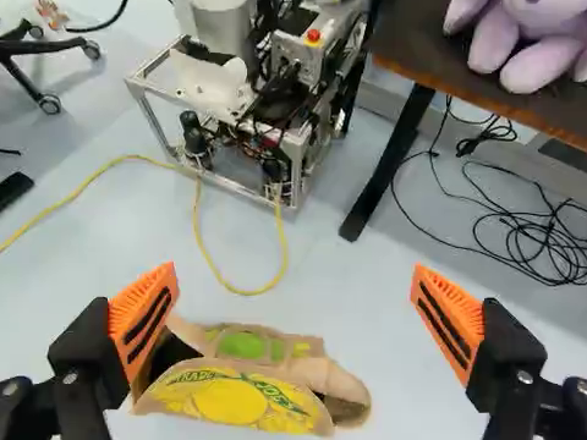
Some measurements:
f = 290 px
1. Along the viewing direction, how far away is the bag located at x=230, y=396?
around 64.5 cm
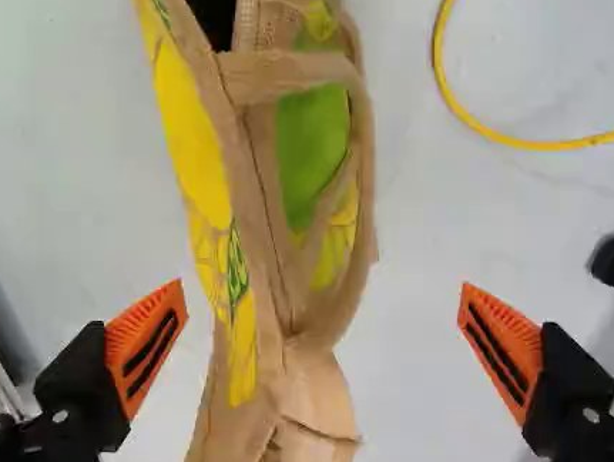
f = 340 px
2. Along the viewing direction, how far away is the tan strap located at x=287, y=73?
around 14.0 cm
